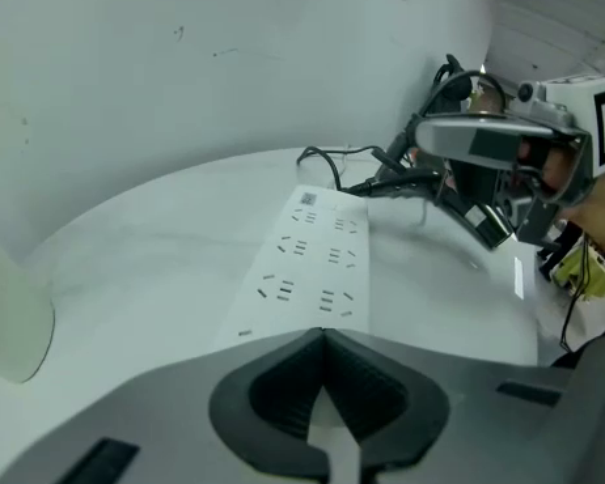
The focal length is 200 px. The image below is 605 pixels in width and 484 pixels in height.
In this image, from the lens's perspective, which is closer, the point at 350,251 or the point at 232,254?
the point at 350,251

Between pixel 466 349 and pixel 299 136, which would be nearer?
pixel 466 349

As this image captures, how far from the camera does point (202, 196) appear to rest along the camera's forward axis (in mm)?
253

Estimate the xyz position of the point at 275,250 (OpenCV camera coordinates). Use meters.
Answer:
(-0.021, 0.007, 0.157)

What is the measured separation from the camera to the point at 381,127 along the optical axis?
24.71 inches

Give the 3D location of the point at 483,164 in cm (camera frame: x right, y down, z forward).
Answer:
(12.5, -5.4, 9.8)

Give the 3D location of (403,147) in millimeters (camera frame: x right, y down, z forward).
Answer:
(79, -75, 134)

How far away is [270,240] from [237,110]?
0.983ft

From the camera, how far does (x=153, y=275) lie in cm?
16.5

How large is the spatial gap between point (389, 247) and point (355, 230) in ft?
0.209

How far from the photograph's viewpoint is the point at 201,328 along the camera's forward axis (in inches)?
5.43

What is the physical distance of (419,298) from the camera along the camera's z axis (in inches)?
6.59

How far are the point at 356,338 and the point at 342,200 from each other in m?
0.159

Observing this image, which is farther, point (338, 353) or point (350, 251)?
point (350, 251)

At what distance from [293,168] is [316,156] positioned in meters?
0.082

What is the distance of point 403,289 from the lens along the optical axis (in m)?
0.175

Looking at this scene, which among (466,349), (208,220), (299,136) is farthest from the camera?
(299,136)

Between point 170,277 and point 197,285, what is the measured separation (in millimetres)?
29

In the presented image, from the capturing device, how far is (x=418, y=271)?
193 millimetres

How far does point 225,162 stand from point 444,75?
1036 millimetres

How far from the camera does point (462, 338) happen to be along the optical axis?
0.136 meters

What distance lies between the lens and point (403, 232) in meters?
0.240

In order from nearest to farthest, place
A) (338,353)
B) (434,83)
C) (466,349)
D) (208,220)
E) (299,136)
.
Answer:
1. (338,353)
2. (466,349)
3. (208,220)
4. (299,136)
5. (434,83)
